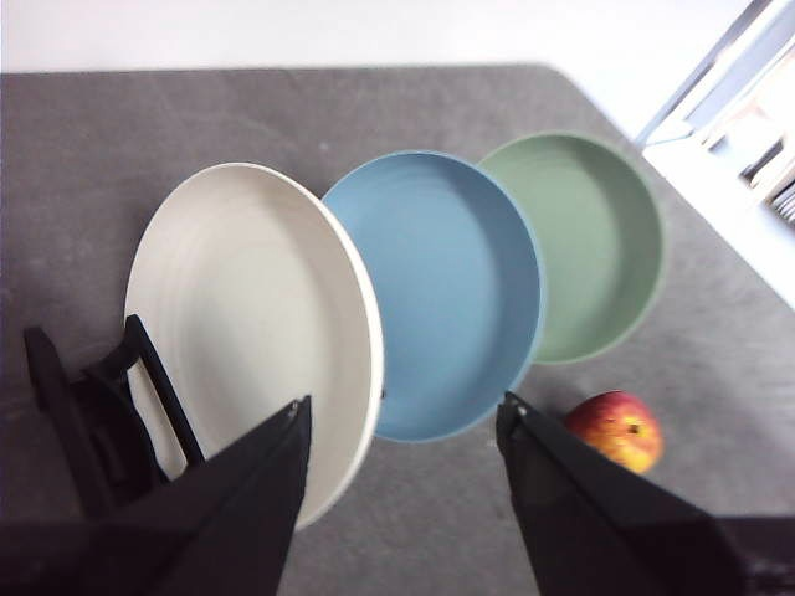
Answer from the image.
If the green plate at <586, 204> were dragged vertically to the bottom of the photo, would the bottom-right quarter contain it? -> yes
Is the apple inside a full-height crop that spans from the image's right edge to the gripper? -> yes
